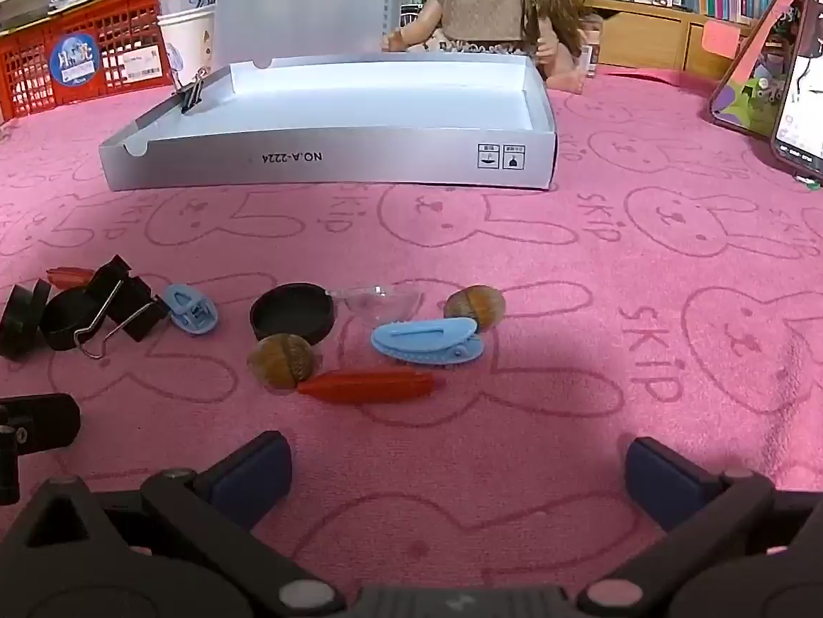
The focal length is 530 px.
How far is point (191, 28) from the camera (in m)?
0.471
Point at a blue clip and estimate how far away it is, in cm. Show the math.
Position in the image: (446, 341)
Opposite edges: (374, 347), (480, 339)
Span in the image = √((480 − 374)² + (347 − 339)²) = 106 px
Physical span ≈ 3.8 cm
Distance = focal length × physical span / span in the image = 530 × 3.8 / 106 = 19.0 cm
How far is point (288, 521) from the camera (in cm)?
13.8
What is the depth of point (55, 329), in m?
0.180
